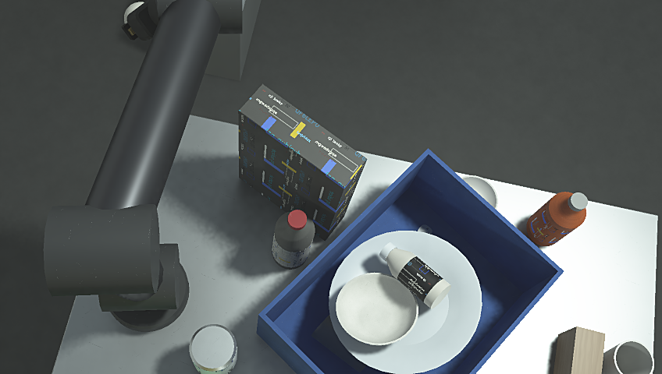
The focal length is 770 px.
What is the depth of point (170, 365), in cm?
129.5
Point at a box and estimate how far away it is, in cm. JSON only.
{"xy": [296, 160], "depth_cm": 117.0}
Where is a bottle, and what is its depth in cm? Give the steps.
Pixel: (293, 239)
Opposite edges: (274, 234), (311, 244)
Size in the image = sqrt((311 - 274)**2 + (244 - 234)**2) = 38 px
True size ~ 6.2 cm
Depth = focal length * true size / size in the image = 770 * 6.2 / 38 = 125.6 cm
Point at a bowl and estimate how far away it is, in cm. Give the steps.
Pixel: (376, 308)
Opposite edges: (347, 283), (406, 335)
Size in the image = sqrt((406 - 347)**2 + (335 - 283)**2) = 79 px
True size ~ 12.8 cm
Depth = focal length * true size / size in the image = 770 * 12.8 / 79 = 124.8 cm
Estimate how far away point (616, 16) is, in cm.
271.3
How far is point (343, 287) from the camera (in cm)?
125.4
